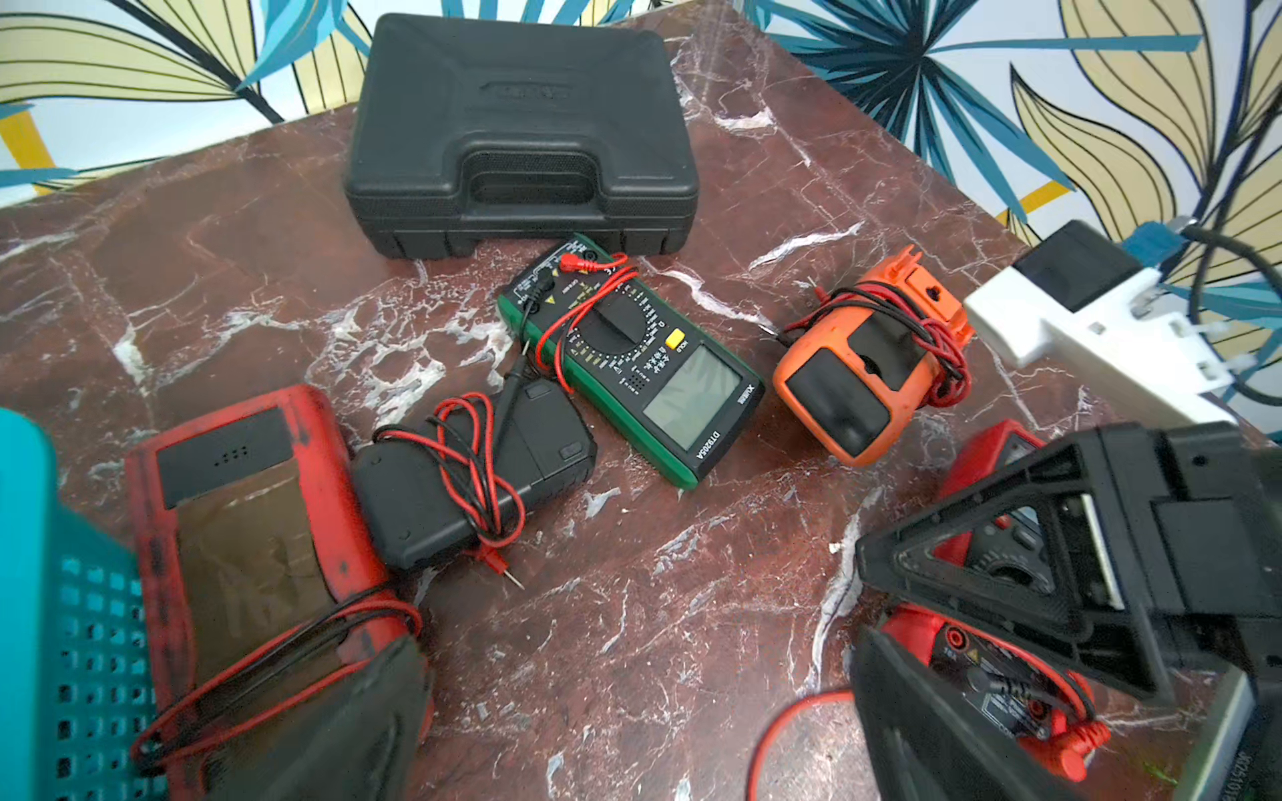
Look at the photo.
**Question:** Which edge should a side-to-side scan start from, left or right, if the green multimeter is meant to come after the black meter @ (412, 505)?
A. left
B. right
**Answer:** A.

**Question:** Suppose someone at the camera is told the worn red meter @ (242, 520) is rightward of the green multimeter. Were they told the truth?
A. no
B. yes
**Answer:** A.

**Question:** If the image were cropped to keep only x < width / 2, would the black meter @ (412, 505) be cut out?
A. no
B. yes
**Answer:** A.

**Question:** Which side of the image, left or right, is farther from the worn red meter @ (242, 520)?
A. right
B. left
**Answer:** A.

